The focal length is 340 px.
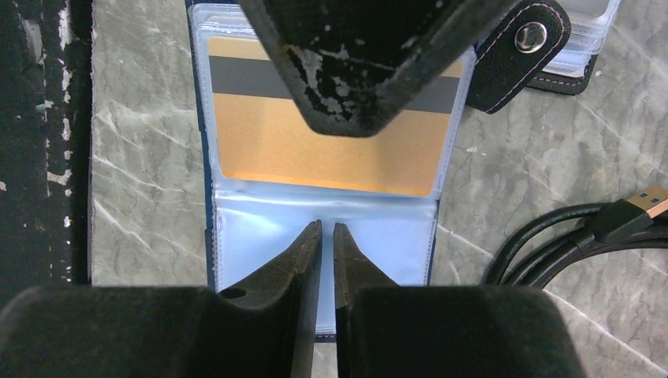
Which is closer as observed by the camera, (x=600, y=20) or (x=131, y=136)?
(x=600, y=20)

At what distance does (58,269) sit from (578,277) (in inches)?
9.95

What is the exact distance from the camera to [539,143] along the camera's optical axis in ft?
0.481

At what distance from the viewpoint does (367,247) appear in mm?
154

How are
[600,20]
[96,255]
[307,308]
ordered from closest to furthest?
1. [307,308]
2. [600,20]
3. [96,255]

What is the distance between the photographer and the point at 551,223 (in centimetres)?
15.1

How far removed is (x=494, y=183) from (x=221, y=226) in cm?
12.3

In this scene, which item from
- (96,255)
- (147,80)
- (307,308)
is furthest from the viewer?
(96,255)

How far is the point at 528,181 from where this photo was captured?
15.2cm

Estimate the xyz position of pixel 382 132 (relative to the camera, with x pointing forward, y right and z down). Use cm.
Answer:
(12.6, 1.8, -2.1)

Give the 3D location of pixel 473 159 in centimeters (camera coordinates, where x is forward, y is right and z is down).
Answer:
(14.9, 6.1, -1.3)

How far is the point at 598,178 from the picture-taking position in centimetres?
15.1

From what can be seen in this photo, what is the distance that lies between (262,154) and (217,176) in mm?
24

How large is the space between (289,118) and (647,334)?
0.212 meters

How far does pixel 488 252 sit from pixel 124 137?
0.567ft

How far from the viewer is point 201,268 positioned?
0.542 feet

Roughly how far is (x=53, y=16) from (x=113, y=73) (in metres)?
0.029

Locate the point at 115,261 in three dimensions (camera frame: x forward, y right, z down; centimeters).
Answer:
(16.4, -10.5, 3.5)

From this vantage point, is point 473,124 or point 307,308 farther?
point 473,124

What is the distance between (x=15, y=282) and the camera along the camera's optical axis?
16.7cm

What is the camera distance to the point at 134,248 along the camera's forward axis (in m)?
0.162

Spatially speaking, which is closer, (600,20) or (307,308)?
(307,308)

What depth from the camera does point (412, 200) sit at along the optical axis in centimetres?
14.7
